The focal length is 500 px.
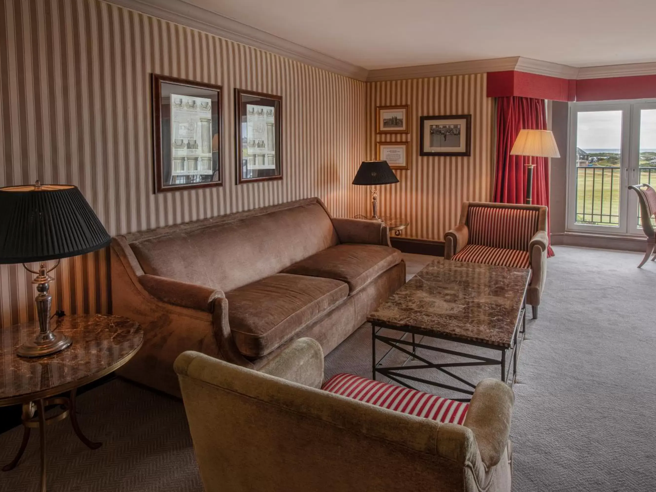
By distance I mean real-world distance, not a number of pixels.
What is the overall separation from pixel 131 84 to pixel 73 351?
1796mm

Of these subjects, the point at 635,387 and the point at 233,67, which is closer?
the point at 635,387

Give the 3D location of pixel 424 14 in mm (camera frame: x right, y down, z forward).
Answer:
(720, -1727, 3711)

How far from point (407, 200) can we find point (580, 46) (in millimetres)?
2549

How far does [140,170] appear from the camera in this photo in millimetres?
3294

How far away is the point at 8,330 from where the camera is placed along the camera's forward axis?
2.39m

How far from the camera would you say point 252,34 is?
161 inches

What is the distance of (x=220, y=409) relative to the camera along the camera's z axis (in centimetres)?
139

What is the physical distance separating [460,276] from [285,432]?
2.48m

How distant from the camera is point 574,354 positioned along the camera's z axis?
335 cm

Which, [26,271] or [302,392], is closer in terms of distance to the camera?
[302,392]

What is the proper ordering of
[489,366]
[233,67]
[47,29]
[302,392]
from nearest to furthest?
[302,392] < [47,29] < [489,366] < [233,67]

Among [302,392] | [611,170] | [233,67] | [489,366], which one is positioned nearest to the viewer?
[302,392]

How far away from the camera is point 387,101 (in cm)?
627

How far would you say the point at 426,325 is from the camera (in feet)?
8.55

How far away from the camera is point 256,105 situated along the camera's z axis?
169 inches

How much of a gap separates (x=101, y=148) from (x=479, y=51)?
384 cm

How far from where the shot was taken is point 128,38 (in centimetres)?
313

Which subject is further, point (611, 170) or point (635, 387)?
point (611, 170)

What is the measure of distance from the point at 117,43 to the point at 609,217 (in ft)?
21.0

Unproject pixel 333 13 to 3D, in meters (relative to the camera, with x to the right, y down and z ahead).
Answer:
(0.04, -1.71, 3.66)

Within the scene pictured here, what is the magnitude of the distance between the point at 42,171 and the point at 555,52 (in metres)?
4.87

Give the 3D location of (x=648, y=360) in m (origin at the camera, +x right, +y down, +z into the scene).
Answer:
(2.11, 0.75, 3.24)
